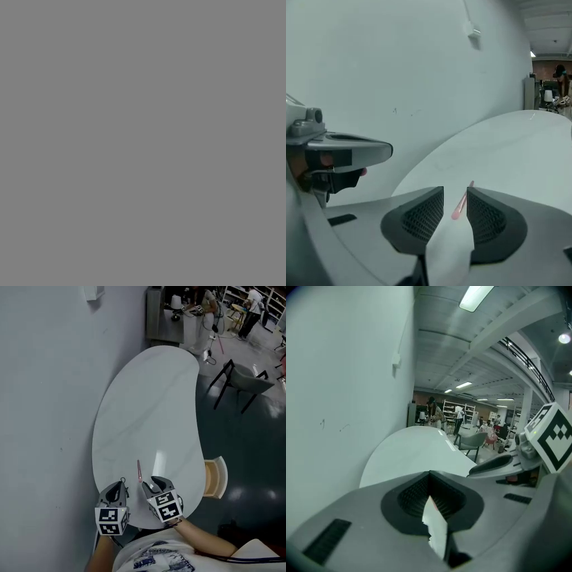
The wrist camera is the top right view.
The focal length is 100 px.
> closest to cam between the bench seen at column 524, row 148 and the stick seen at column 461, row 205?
The stick.
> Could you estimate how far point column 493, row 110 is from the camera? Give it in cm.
Around 66.3 centimeters.
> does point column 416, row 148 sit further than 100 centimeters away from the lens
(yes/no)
No.
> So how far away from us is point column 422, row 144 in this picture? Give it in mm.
Around 471 millimeters.
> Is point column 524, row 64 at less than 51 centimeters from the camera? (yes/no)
No.
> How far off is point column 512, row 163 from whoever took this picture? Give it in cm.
Around 25.3 centimeters.
